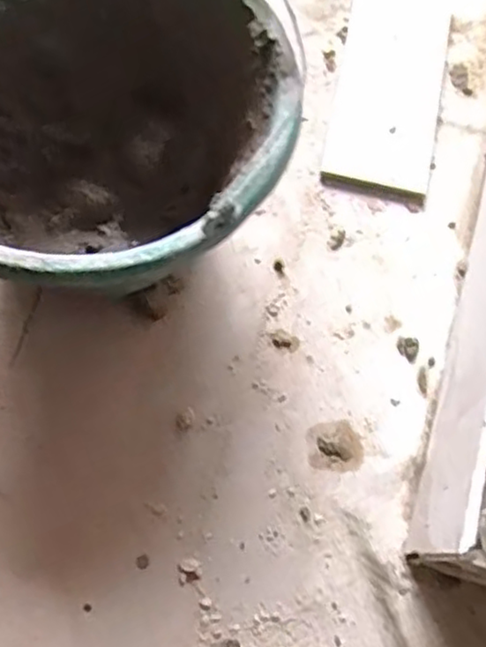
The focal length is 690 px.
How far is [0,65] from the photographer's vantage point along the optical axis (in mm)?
515

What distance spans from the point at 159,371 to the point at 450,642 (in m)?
0.29

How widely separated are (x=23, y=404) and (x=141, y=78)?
0.28 metres

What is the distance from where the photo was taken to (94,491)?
1.701 ft

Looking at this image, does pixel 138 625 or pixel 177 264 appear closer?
pixel 138 625

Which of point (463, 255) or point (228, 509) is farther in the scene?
point (463, 255)

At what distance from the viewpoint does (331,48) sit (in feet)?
2.24

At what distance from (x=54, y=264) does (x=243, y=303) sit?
0.730 feet

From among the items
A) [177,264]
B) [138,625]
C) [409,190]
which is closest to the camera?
[138,625]

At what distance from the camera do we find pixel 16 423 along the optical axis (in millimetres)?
526

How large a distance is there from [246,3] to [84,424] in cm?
32.7

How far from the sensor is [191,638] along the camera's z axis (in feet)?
1.62

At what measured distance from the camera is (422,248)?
0.62 meters

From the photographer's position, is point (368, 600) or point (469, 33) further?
point (469, 33)

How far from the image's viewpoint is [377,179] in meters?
0.63

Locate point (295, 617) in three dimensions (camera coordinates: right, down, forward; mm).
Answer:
(38, 214, 507)

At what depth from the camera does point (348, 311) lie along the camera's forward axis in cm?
59.1

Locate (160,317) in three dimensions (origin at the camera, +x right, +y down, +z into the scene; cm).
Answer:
(-6.8, -0.5, 56.4)

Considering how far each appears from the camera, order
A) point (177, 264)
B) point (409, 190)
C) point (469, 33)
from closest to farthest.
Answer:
point (177, 264) → point (409, 190) → point (469, 33)

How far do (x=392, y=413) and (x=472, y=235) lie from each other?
0.18 metres

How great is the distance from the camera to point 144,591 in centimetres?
50.2

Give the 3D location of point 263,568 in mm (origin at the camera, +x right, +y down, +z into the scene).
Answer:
(15, 183, 517)

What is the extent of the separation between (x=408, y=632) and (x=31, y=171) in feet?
1.51
